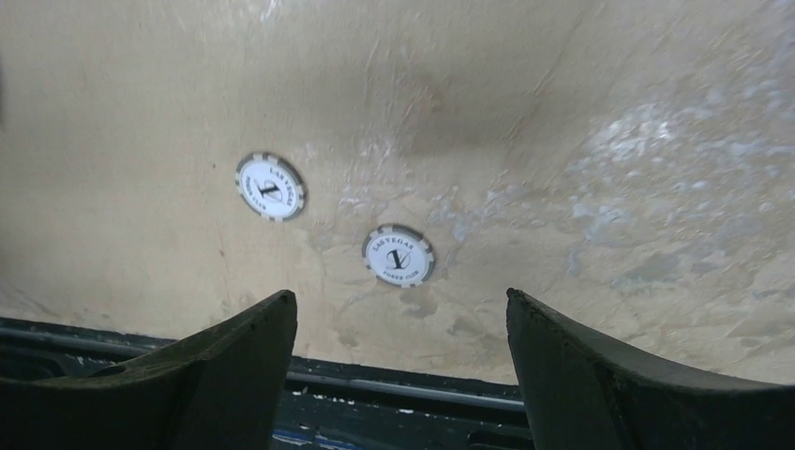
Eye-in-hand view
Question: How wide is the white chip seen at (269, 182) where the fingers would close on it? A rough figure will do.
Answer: 0.04 m

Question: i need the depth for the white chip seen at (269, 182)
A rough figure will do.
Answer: 0.21 m

